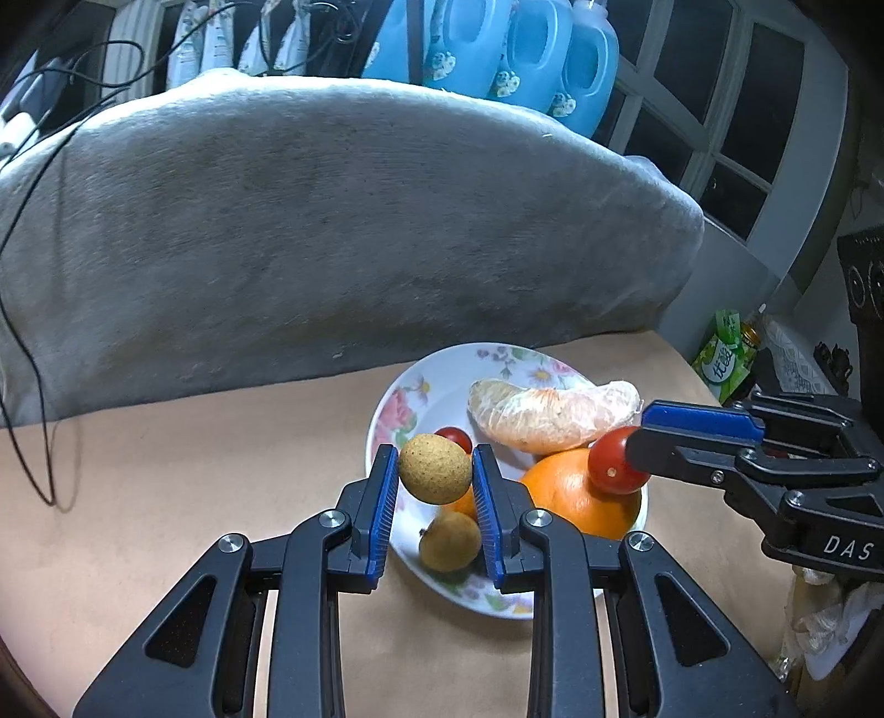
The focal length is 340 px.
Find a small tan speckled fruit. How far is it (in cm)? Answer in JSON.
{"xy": [434, 467], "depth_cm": 11.0}
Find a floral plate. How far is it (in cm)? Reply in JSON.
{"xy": [428, 400], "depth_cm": 20.8}
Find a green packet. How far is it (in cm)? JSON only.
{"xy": [722, 365], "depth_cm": 50.3}
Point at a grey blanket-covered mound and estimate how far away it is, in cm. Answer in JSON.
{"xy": [228, 230], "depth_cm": 12.9}
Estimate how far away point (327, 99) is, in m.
0.106
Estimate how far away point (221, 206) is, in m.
0.119
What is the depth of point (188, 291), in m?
0.140
